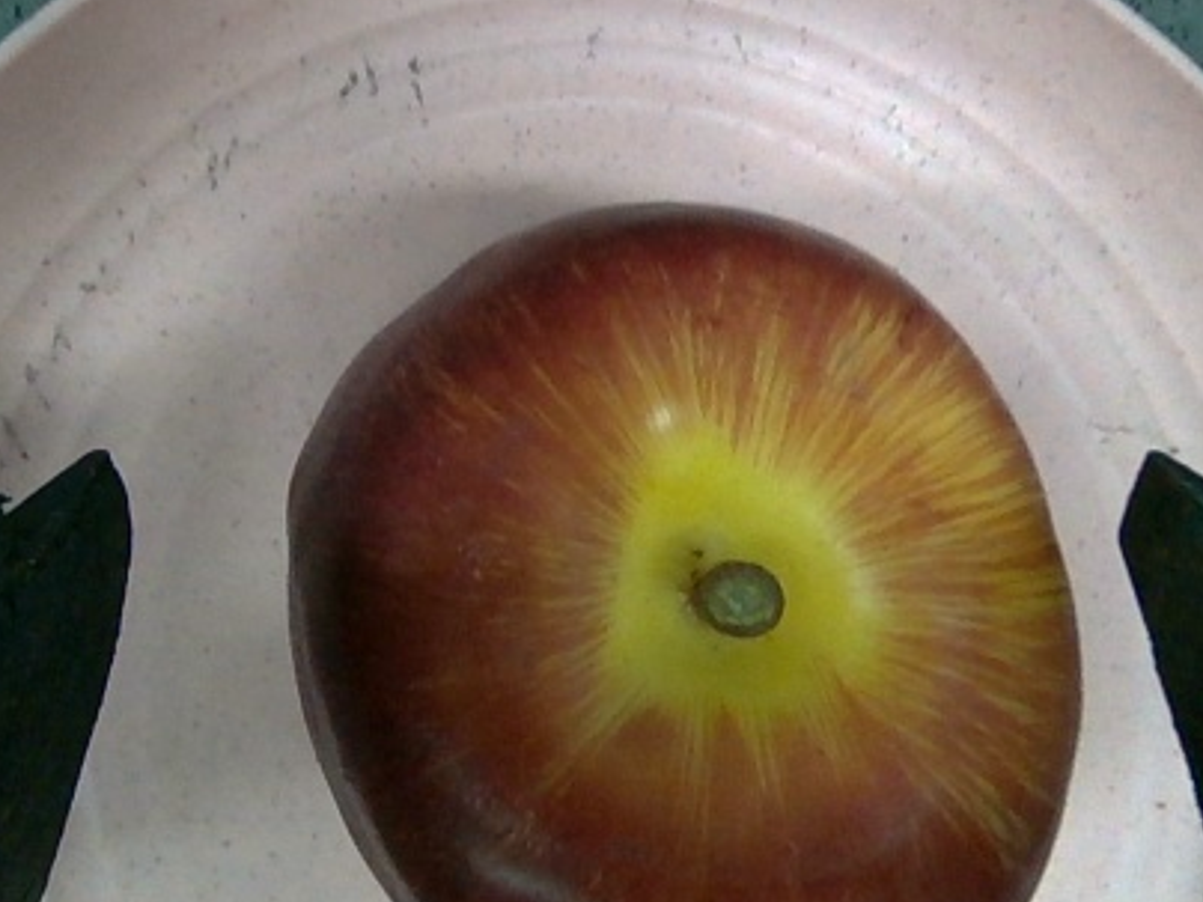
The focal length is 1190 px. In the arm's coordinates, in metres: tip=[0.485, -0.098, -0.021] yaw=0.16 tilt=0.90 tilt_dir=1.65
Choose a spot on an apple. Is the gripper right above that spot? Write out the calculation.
Apple: pixel (686, 641)
Spot straight below the gripper: (621, 495)
Error right in the image ≈ 0.004 m
Error up in the image ≈ -0.012 m
Image right, in the arm's axes = (cos(yaw), sin(yaw)) = (cos(0.16), sin(0.16)) = (0.987, 0.159)
Image up, in the arm's axes = (-sin(yaw), cos(yaw)) = (-0.159, 0.987)
Move = error right * image right + error up * image up = 0.004 * (0.987, 0.159) + (-0.012) * (-0.159, 0.987) = (0.006, -0.011) m
Target = tip + move = (0.485, -0.098) + (0.006, -0.011) = (0.491, -0.109) m
Length of the move = sqrt(0.006^2 + (-0.011)^2) = 0.013 m
Lined up (within 0.02 m)? 0.013 < 0.02, so yes
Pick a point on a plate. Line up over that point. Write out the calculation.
Plate: pixel (427, 46)
Spot straight below the gripper: (621, 495)
Error right in the image ≈ -0.017 m
Error up in the image ≈ 0.072 m
Image right, in the arm's axes = (cos(yaw), sin(yaw)) = (cos(0.16), sin(0.16)) = (0.987, 0.159)
Image up, in the arm's axes = (-sin(yaw), cos(yaw)) = (-0.159, 0.987)
Move = error right * image right + error up * image up = -0.017 * (0.987, 0.159) + 0.072 * (-0.159, 0.987) = (-0.028, 0.068) m
Target = tip + move = (0.485, -0.098) + (-0.028, 0.068) = (0.457, -0.030) m
Length of the move = sqrt((-0.028)^2 + 0.068^2) = 0.074 m
Already lined up (within 0.02 m)? 0.074 >= 0.02, so no
